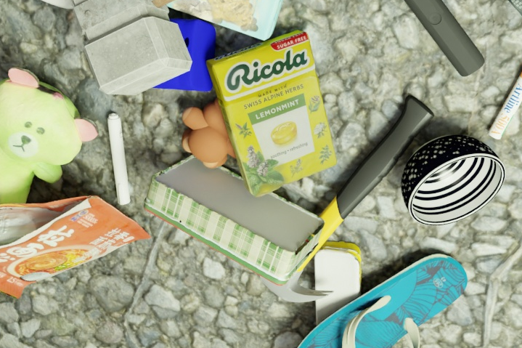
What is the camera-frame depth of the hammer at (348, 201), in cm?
84.2
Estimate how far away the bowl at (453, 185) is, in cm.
78.8
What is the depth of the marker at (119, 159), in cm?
90.4
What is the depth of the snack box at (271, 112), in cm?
79.8
